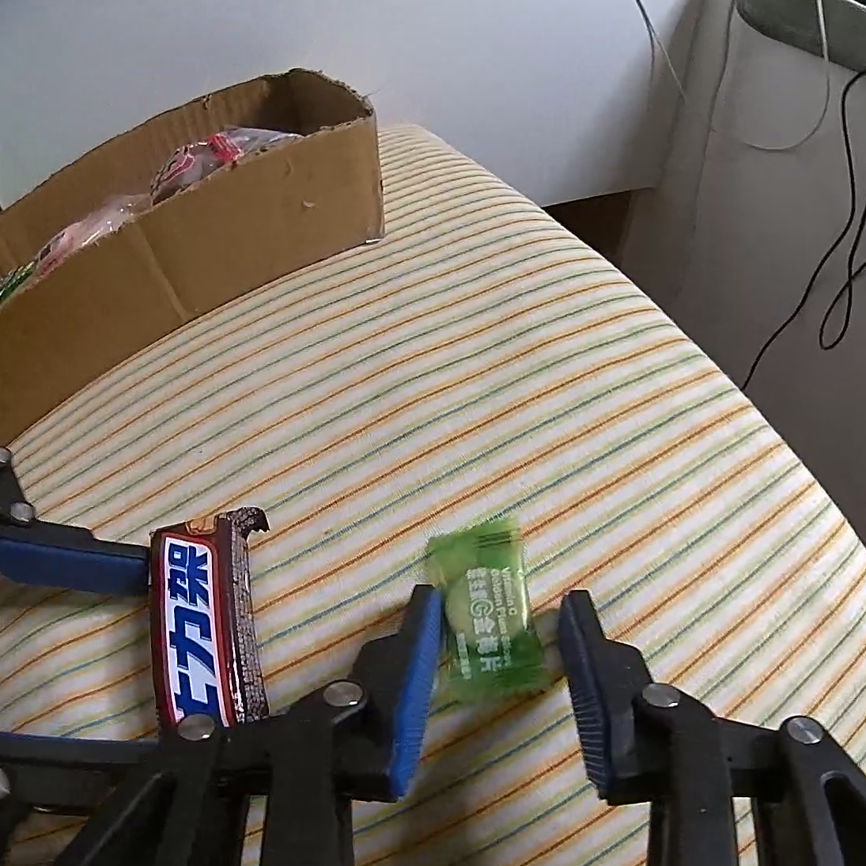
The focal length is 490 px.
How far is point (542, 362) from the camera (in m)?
0.164
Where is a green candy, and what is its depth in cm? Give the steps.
Position in the image: (476, 567)
Edge pixels: (467, 530), (500, 696)
Size in pixels = √((500 − 467)² + (696 − 530)²) = 169 px
True size ≈ 4.3 cm
Distance = focal length × true size / size in pixels = 490 × 4.3 / 169 = 12.5 cm
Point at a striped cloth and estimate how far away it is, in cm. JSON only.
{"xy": [459, 371], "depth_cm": 16.1}
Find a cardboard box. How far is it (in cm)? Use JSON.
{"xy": [287, 206], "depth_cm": 15.8}
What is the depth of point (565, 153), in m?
0.398
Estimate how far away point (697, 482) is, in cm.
14.4
